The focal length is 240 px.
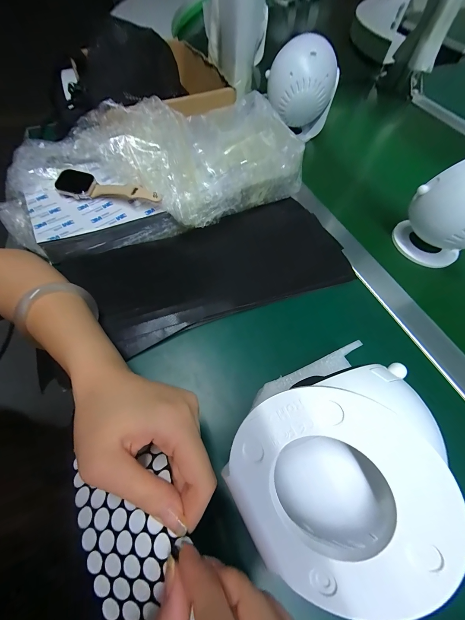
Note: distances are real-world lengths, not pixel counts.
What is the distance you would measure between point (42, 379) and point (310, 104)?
0.550m

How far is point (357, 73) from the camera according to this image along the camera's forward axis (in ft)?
4.518

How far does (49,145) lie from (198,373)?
1.069ft

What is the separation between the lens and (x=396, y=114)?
663mm

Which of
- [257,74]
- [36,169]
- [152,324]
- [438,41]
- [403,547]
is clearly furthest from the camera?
[257,74]

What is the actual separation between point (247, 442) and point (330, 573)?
0.056 m

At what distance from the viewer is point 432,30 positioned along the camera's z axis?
0.540 m

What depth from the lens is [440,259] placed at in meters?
0.345

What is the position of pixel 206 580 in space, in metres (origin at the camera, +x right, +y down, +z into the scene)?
(-0.011, 0.113, 0.094)

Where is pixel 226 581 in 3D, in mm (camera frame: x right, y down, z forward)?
(-3, 121, 100)

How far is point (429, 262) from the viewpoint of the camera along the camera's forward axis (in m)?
0.345

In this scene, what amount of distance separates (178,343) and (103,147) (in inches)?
9.84

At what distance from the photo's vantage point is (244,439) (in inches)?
4.39

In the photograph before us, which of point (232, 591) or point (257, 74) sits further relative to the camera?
point (257, 74)

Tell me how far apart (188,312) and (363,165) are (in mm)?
818

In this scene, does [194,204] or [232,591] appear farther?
[194,204]

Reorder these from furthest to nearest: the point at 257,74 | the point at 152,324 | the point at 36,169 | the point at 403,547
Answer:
the point at 257,74 > the point at 36,169 > the point at 152,324 > the point at 403,547

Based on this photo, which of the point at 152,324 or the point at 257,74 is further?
the point at 257,74

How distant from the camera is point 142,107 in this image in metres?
0.310

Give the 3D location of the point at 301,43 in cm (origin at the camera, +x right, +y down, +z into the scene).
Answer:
(9.9, -39.0, 38.2)

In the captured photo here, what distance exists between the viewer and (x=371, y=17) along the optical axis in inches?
34.60

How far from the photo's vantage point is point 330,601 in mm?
91

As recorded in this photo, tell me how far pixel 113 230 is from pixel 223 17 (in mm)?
385
